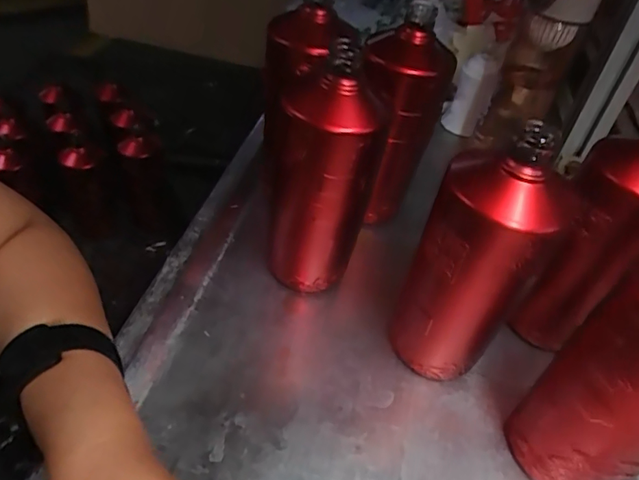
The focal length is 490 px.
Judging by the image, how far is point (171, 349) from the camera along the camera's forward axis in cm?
39.0

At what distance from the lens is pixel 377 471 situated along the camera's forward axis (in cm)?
34.8

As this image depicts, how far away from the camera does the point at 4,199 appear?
31.9 centimetres

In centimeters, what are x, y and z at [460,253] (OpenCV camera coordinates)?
(9.0, 0.9, 31.0)

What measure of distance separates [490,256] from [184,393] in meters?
0.24

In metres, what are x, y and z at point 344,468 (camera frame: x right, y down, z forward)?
(0.018, 0.162, 0.345)

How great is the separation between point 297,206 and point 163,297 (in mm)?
145

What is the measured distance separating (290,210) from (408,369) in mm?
167

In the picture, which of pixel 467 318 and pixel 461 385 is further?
pixel 461 385

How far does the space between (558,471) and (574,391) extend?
7.4 cm

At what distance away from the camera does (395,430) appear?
37.0cm

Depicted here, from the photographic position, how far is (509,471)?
36.2 cm

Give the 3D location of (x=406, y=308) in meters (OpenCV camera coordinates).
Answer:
(0.070, 0.056, 0.392)

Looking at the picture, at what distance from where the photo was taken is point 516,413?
1.193ft

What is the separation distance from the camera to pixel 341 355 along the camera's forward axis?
41.3 cm

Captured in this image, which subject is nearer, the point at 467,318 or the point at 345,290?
the point at 467,318

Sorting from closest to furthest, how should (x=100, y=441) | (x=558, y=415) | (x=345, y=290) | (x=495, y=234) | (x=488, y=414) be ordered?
(x=100, y=441)
(x=495, y=234)
(x=558, y=415)
(x=488, y=414)
(x=345, y=290)

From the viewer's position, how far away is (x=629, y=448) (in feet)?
0.93

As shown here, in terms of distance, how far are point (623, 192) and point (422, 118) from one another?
178 millimetres

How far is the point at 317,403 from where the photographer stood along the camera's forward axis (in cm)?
37.6

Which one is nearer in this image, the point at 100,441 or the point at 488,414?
the point at 100,441

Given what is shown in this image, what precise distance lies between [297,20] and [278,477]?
0.38 m

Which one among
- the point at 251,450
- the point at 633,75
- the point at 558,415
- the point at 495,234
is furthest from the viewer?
the point at 633,75
